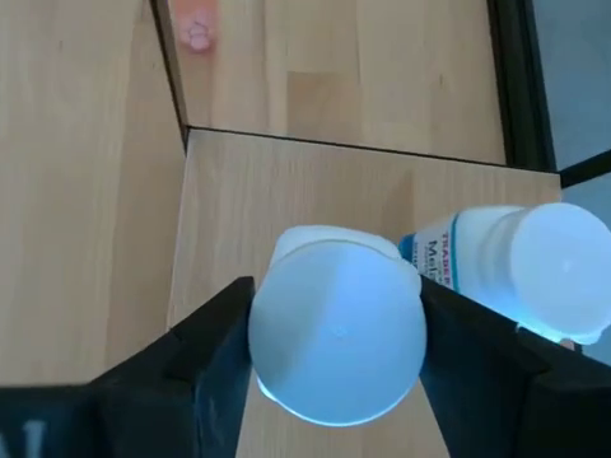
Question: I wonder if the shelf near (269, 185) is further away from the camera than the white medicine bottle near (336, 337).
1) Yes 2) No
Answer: 1) Yes

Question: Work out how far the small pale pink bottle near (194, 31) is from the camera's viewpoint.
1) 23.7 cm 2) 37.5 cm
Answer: 1) 23.7 cm

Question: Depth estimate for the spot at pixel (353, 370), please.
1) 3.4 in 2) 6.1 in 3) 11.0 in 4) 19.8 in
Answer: 1) 3.4 in

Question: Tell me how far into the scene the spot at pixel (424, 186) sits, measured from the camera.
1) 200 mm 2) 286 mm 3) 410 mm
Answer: 1) 200 mm

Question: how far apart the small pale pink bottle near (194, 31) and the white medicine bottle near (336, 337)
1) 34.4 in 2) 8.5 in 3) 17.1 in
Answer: 2) 8.5 in

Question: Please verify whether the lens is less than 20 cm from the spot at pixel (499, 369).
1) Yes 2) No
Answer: 1) Yes

